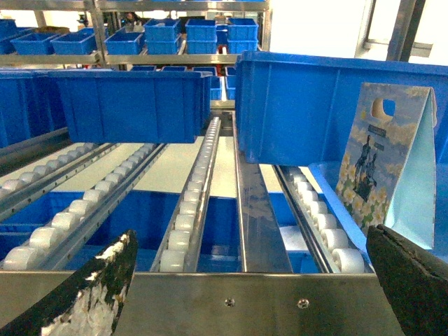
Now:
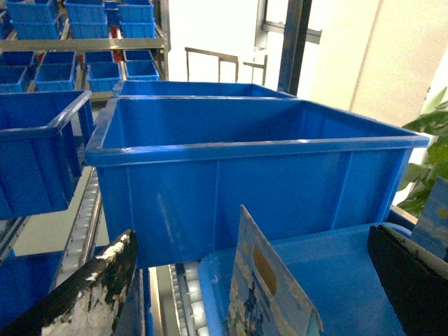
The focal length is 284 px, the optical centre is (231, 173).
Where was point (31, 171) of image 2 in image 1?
[177, 106]
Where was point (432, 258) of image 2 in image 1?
on the gripper
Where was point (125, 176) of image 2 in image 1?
[267, 73]
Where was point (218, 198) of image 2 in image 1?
[331, 106]
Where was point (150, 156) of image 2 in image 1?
[289, 58]
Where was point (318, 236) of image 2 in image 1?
hidden
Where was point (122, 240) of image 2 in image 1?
on the gripper
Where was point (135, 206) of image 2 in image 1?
[269, 100]
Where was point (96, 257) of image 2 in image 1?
on the gripper
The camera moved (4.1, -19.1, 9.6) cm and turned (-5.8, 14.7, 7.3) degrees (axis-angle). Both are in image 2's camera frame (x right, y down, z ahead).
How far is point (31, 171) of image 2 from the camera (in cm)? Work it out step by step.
Match in image 1: (177, 106)
Lens distortion: small
Without the rotation = (177, 106) rotated by (5.8, -14.7, -7.3) degrees = (81, 80)
Disparity in y = 80 - 171 = -91 px
Pixels from centre = 80 - 173 = -93 px
Depth = (focal length · move down - pixels from centre · move ahead) / disparity = (284 · (-19.1) - (-93) · 9.6) / (-91) = (-5424.4 - (-892.8)) / (-91) = -4531.6 / (-91) = 49.8 cm
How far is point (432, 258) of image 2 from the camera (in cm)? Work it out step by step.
Match in image 1: it moves with the camera, so can't triangulate
Depth by eye ≈ 7.8 cm
